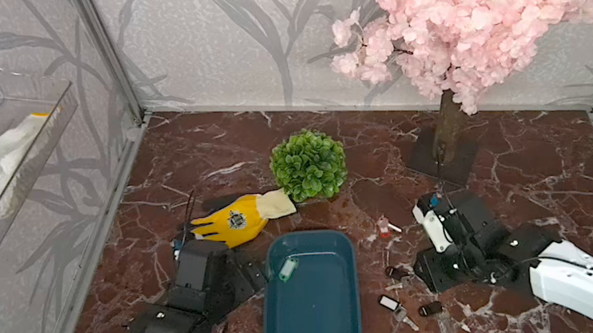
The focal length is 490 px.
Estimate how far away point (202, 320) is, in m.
0.619
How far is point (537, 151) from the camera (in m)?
1.162
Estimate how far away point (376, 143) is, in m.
1.167
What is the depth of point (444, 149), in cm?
107.9
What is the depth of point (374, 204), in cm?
106.6
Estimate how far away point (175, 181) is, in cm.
109.7
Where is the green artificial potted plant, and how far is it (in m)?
(309, 164), 0.955 m
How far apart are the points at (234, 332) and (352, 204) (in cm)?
34.8
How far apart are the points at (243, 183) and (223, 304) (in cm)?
41.8
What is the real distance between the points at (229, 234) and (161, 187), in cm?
22.0
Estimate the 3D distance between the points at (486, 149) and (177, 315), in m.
0.795
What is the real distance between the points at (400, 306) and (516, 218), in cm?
32.7
